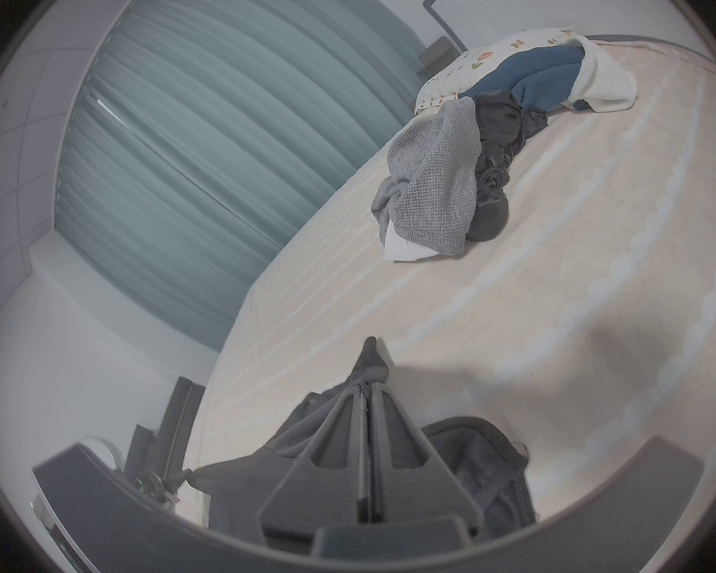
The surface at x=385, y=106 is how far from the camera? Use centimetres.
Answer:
107.2
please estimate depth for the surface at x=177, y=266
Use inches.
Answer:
61.1
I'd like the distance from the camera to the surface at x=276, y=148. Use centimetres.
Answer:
115.0
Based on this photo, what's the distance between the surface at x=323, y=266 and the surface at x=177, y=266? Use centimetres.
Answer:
188.4
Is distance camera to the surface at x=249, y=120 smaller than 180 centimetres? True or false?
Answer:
true
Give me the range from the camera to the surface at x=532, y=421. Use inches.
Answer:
3.7
